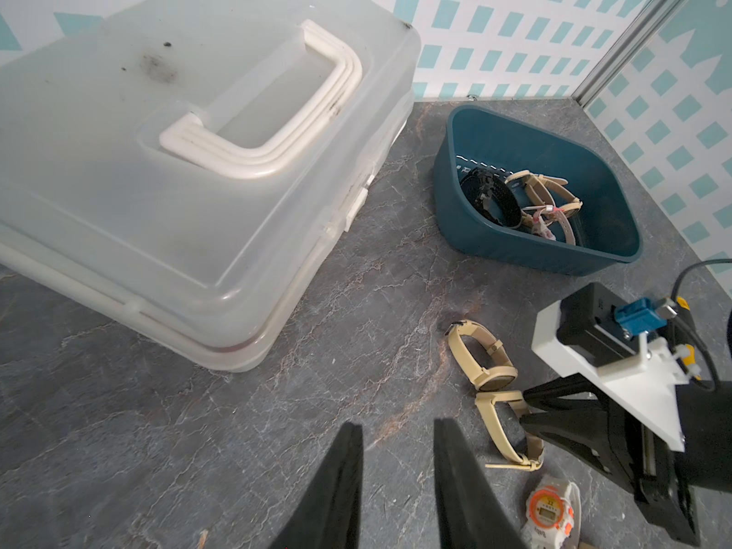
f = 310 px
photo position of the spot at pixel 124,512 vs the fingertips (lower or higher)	Lower.
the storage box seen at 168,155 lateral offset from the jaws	Left 10cm.
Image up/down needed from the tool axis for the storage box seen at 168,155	Up.
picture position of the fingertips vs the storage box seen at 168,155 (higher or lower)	Lower.
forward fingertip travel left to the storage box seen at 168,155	8cm.
